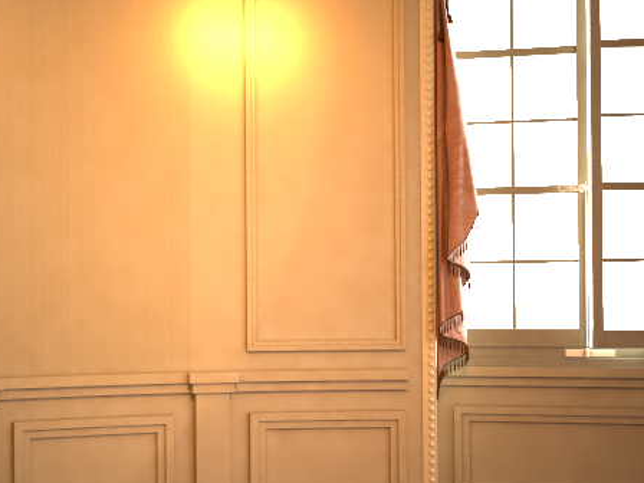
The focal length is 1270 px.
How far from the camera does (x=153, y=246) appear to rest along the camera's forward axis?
538cm

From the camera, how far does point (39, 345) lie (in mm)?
5159

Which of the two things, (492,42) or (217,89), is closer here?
(217,89)

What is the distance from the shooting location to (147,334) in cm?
536

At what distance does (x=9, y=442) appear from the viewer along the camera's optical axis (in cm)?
508

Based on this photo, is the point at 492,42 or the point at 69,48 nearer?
the point at 69,48

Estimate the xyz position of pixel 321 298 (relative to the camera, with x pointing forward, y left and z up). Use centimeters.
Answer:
(556, 1, -25)

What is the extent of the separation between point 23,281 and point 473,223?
6.23 ft

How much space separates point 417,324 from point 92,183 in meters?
1.53

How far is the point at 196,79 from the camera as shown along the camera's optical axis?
5.47 m

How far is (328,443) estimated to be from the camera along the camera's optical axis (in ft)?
18.2

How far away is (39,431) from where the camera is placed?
5.13 metres

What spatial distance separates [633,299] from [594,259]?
24 cm

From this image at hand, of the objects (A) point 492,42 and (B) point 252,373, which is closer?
(B) point 252,373

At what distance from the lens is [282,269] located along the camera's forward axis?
18.2 ft

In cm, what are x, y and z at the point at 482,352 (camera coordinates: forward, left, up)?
(580, -72, -50)

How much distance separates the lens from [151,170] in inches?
212

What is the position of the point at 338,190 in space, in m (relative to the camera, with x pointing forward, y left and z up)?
(5.59, -0.07, 0.22)

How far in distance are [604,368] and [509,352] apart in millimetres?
415

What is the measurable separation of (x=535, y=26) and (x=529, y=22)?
32mm

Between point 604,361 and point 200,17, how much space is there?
231cm
